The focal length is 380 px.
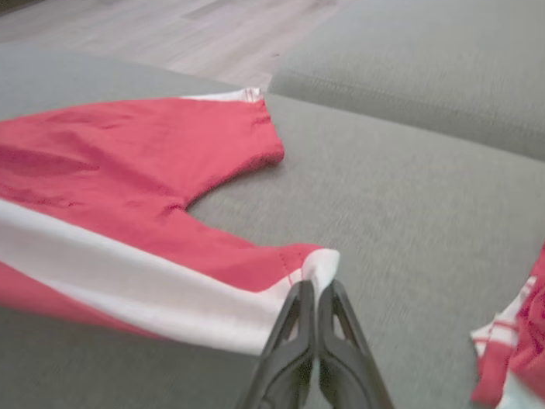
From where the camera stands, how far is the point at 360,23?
651mm

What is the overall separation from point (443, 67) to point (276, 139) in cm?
33.0

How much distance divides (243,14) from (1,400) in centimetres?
188.1

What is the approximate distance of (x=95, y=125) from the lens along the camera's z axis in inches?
14.15

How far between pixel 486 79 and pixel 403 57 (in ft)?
0.388

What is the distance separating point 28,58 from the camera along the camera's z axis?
1.853 feet

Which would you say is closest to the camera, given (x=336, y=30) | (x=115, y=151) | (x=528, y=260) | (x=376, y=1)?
(x=528, y=260)

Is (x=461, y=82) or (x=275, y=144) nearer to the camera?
(x=275, y=144)

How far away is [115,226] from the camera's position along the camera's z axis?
25.1cm

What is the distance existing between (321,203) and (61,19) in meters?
2.012

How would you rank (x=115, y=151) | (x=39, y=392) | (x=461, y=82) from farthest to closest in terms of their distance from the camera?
(x=461, y=82) > (x=115, y=151) > (x=39, y=392)

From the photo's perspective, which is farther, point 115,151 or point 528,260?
point 115,151

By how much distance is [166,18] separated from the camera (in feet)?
5.969

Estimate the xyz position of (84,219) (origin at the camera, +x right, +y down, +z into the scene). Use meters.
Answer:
(-0.120, 0.010, 0.258)

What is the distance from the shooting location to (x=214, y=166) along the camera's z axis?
32.2 centimetres

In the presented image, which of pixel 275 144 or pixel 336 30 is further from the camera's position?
pixel 336 30

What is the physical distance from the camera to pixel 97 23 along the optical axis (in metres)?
1.804

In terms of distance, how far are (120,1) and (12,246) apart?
2.162 m

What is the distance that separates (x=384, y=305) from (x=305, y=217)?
89 millimetres

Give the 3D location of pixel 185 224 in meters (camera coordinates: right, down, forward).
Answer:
(-0.057, 0.014, 0.261)

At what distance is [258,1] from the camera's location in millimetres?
1965

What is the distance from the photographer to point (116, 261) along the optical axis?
0.170 meters

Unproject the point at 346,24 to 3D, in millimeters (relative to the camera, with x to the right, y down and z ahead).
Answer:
(122, -292, 661)
